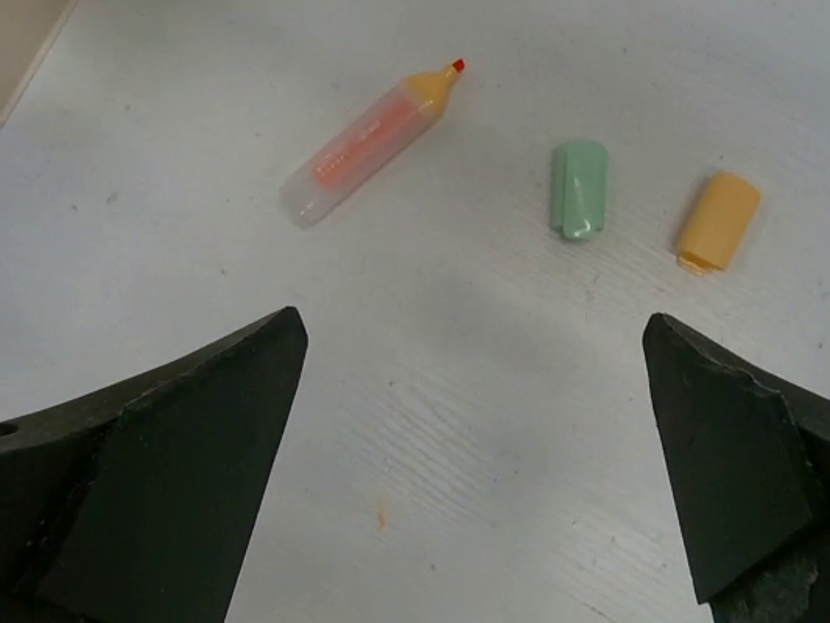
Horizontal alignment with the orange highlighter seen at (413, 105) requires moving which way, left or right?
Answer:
left
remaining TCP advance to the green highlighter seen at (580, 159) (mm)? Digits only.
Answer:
124
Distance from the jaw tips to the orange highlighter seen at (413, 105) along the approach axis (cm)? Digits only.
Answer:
14.8
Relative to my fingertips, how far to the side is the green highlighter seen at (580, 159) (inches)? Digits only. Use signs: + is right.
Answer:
1.6
